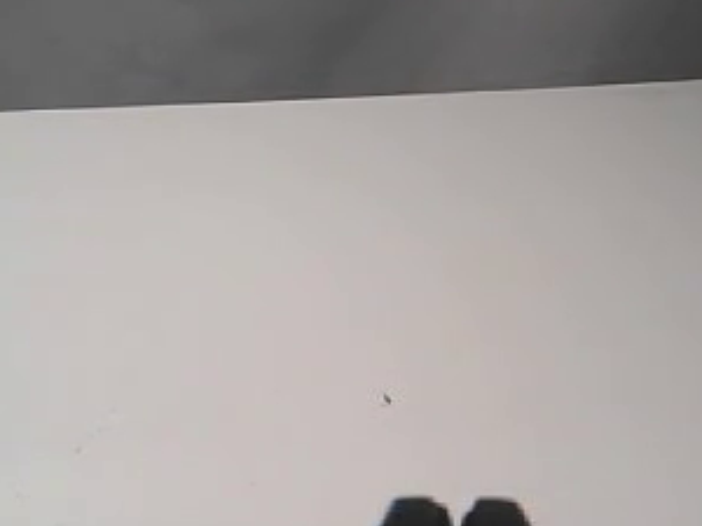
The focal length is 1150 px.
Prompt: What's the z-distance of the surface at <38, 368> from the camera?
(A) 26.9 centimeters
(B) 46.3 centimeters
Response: B

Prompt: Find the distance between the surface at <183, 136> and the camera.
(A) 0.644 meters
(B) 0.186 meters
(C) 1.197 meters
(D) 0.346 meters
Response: A

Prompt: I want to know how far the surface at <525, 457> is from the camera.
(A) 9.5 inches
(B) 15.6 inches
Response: B

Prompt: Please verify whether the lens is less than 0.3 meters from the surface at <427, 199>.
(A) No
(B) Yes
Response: A

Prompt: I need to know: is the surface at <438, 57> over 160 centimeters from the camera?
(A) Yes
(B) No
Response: B

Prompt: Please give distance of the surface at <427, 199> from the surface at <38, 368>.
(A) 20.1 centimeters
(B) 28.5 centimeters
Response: A

